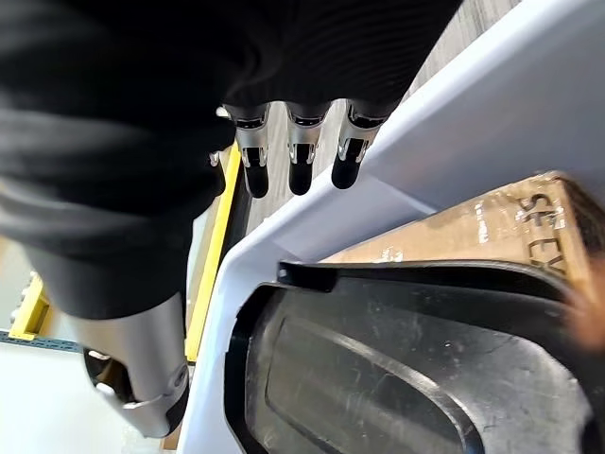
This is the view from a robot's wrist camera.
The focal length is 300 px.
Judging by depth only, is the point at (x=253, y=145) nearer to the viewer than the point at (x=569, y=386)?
No
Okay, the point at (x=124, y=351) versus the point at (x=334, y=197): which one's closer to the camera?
point at (x=124, y=351)
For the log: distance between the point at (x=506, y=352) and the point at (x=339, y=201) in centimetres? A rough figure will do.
15
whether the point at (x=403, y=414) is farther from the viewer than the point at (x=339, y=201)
No
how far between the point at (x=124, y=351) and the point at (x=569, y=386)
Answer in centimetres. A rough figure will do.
15
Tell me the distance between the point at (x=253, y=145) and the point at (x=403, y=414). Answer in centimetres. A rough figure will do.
16
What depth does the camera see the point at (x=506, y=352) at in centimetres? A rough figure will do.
12
